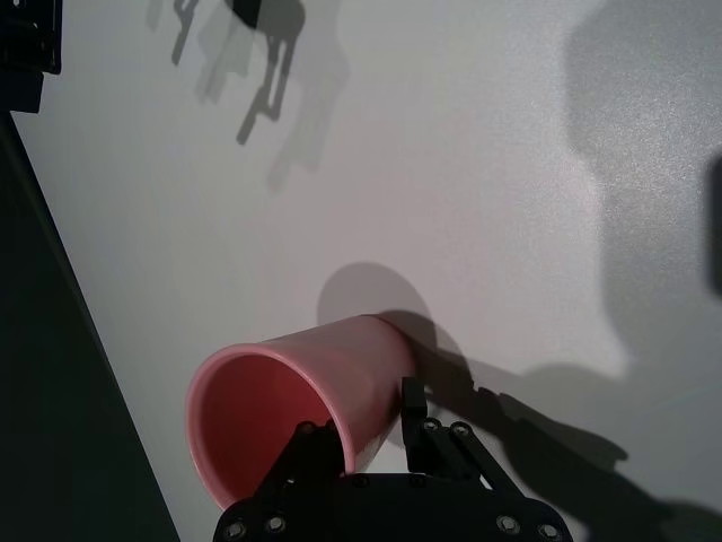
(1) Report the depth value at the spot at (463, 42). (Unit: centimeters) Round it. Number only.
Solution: 17
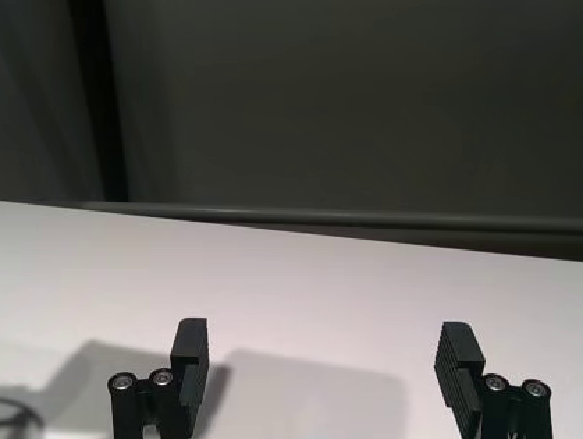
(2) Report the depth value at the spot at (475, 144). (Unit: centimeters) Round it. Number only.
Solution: 89
